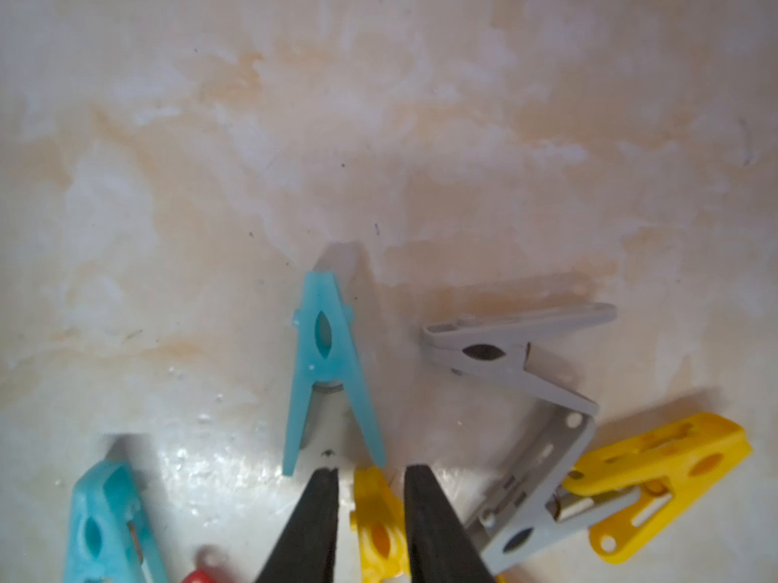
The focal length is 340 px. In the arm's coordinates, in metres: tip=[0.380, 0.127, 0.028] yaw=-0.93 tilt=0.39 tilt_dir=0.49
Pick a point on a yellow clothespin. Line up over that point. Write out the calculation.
Yellow clothespin: at (376, 522)
Going straight down, the gripper lands at: (378, 473)
Gap right in the picture ≈ -0.001 m
Gap up in the picture ≈ -0.010 m
Picture right, in the arm's axes = (cos(yaw), sin(yaw)) = (cos(-0.93), sin(-0.93)) = (0.598, -0.802)
Picture up, in the arm's axes = (-sin(yaw), cos(yaw)) = (0.802, 0.598)
Move = gap right × picture right + gap up × picture up = -0.001 × (0.598, -0.802) + (-0.010) × (0.802, 0.598) = (-0.009, -0.005) m
Target = tip + move = (0.380, 0.127) + (-0.009, -0.005) = (0.371, 0.122) m
Distance to move = √((-0.009)² + (-0.005)²) = 0.010 m
Lined up already (within 0.02 m)? 0.010 < 0.02, so yes
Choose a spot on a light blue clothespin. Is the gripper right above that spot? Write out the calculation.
Light blue clothespin: at (330, 370)
Going straight down, the gripper lands at: (378, 473)
Gap right in the picture ≈ -0.014 m
Gap up in the picture ≈ 0.033 m
Picture right, in the arm's axes = (cos(yaw), sin(yaw)) = (cos(-0.93), sin(-0.93)) = (0.598, -0.802)
Picture up, in the arm's axes = (-sin(yaw), cos(yaw)) = (0.802, 0.598)
Move = gap right × picture right + gap up × picture up = -0.014 × (0.598, -0.802) + 0.033 × (0.802, 0.598) = (0.018, 0.031) m
Target = tip + move = (0.380, 0.127) + (0.018, 0.031) = (0.398, 0.158) m
Distance to move = √(0.018² + 0.031²) = 0.036 m
Lined up (within 0.02 m)? 0.036 ≥ 0.02, so no
